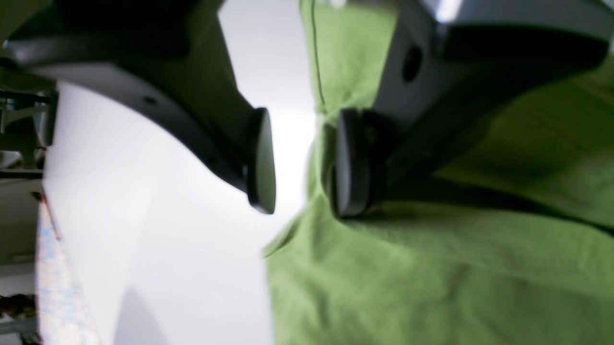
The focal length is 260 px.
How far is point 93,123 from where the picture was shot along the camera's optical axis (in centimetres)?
48.7

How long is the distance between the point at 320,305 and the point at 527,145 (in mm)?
157

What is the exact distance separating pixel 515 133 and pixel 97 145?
598mm

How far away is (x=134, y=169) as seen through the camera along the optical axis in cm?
38.7

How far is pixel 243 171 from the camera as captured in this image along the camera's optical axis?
87 mm

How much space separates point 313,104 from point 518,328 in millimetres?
183

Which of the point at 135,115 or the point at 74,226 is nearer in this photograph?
the point at 135,115

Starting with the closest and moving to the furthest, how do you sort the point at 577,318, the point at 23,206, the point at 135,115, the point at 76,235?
1. the point at 577,318
2. the point at 135,115
3. the point at 76,235
4. the point at 23,206

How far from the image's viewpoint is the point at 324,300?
0.18 metres

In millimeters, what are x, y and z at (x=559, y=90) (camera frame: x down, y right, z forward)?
(-36, 112, 113)

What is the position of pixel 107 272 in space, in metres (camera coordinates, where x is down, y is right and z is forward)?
(0.173, -0.343, 0.448)

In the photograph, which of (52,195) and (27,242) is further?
(27,242)

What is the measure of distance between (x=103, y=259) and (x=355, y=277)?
48.9 cm

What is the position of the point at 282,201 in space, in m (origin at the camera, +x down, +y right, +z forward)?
(0.025, -0.021, 0.223)

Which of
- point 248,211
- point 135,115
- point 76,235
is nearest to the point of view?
point 248,211

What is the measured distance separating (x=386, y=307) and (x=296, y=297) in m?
0.08

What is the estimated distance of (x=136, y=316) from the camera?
1.255 ft

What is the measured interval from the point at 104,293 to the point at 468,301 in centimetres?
56.0

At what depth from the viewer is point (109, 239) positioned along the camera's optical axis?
441 millimetres

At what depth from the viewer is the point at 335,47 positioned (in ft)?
0.62

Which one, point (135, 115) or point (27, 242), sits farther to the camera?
point (27, 242)

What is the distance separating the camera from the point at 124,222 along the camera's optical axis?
1.332 ft

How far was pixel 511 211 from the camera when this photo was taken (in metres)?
0.12
